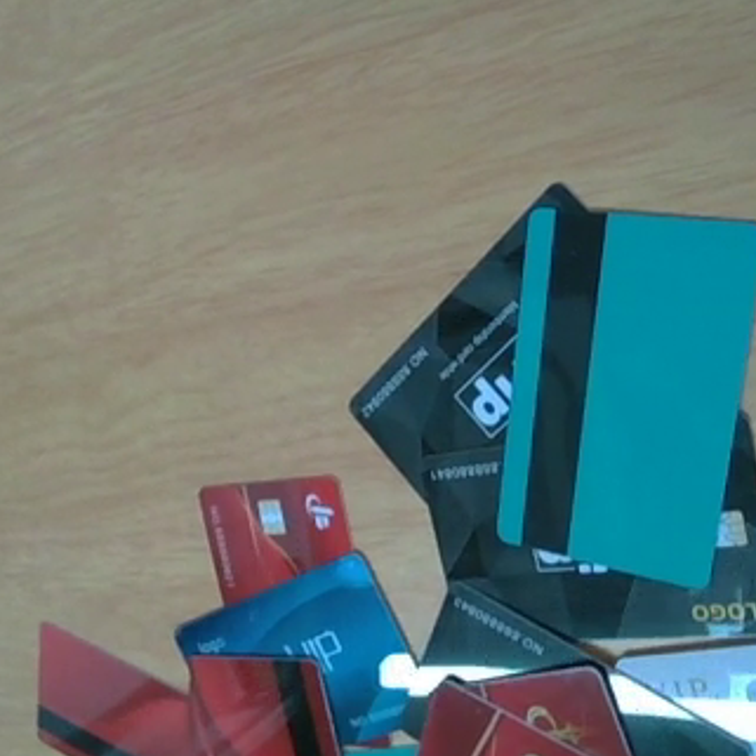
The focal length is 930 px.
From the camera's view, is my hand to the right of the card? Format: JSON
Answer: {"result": false}
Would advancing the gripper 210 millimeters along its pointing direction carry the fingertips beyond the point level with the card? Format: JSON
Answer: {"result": true}
